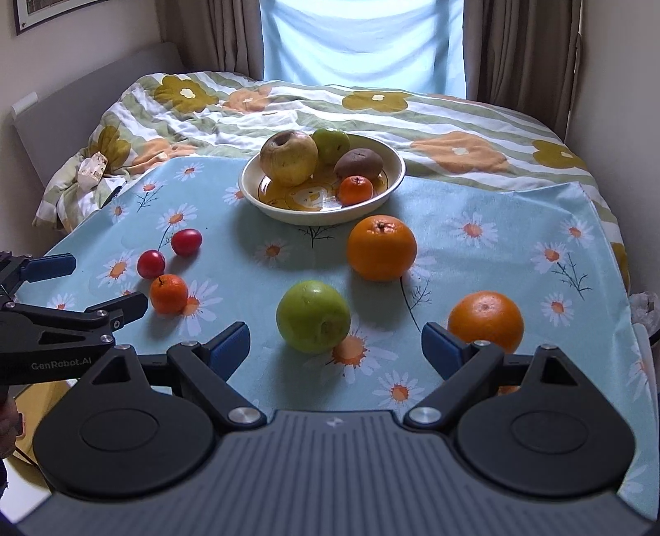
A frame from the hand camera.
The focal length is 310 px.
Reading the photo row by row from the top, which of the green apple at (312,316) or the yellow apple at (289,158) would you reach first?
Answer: the yellow apple
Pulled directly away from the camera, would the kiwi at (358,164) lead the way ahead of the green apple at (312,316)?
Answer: yes
